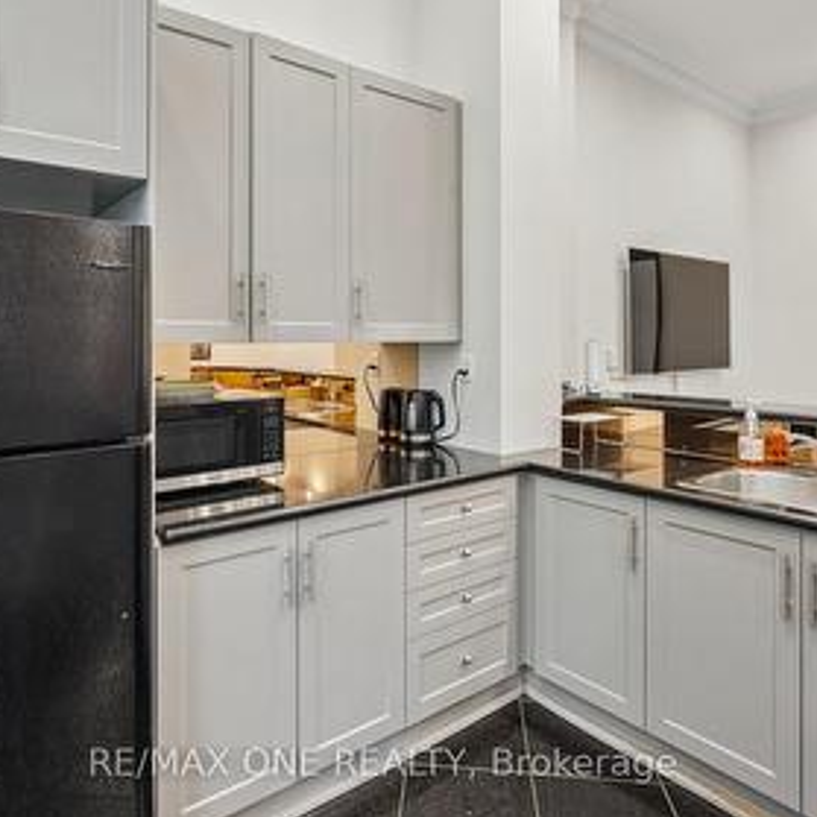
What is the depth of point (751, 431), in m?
2.277
